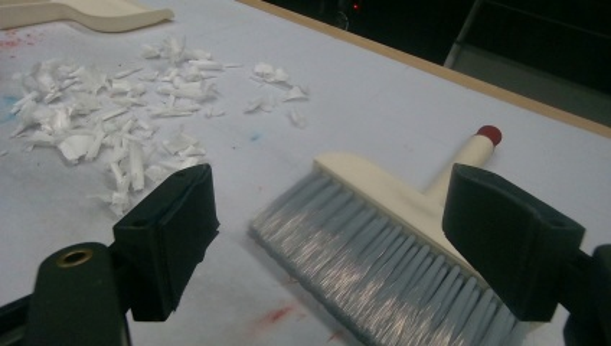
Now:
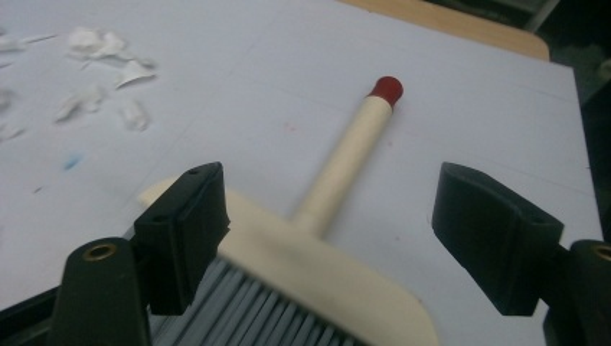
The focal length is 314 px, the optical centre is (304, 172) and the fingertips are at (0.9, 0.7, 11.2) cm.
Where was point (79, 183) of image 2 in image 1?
[261, 150]
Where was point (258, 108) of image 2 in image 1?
[384, 132]
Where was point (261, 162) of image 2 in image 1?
[388, 164]
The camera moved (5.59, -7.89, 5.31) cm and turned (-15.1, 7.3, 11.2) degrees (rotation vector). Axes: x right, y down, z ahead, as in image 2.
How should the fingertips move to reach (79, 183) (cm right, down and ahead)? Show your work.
Same point in image 1: (261, 150)
Lens distortion: small
Corrected for the turn = (261, 150) rotated by (15.1, -7.3, -11.2) degrees = (204, 76)
Disparity in x = 204 - 79 = 125 px
Pixels from centre = 204 - 304 = -100 px
Depth = (focal length × move right - pixels from centre × move ahead) / disparity = (314 × 5.59 - (-100) × 5.31) / 125 = (1755.26 - (-531)) / 125 = 2286.26 / 125 = 18.3 cm
Right of the camera = (x - centre x) × depth / focal length = (79 - 304) × 18.3 / 314 = -13.1 cm
Down from the camera = (y - centre y) × depth / focal length = (183 - 172) × 18.3 / 314 = 0.6 cm
From the fingertips = (right, down, depth) - fingertips = (-13.1, 0.6, 18.3) - (0.9, 0.7, 11.2) = (-14.0, -0.1, 7.1) cm
Is that point where the fingertips would close? no
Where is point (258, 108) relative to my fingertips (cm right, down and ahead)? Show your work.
Same point in image 1: (384, 132)
Lens distortion: small
Corrected for the turn = (384, 132) rotated by (15.1, -7.3, -11.2) degrees = (329, 33)
Disparity in y = 33 - 108 = -75 px
Pixels from centre = 33 - 172 = -139 px
Depth = (focal length × move down - pixels from centre × move ahead) / disparity = (314 × (-7.89) - (-139) × 5.31) / (-75) = (-2477.46 - (-738.09)) / (-75) = -1739.37 / (-75) = 23.2 cm
Right of the camera = (x - centre x) × depth / focal length = (258 - 304) × 23.2 / 314 = -3.4 cm
Down from the camera = (y - centre y) × depth / focal length = (108 - 172) × 23.2 / 314 = -4.7 cm
From the fingertips = (right, down, depth) - fingertips = (-3.4, -4.7, 23.2) - (0.9, 0.7, 11.2) = (-4.3, -5.4, 12.0) cm
Is that point where the fingertips would close? no
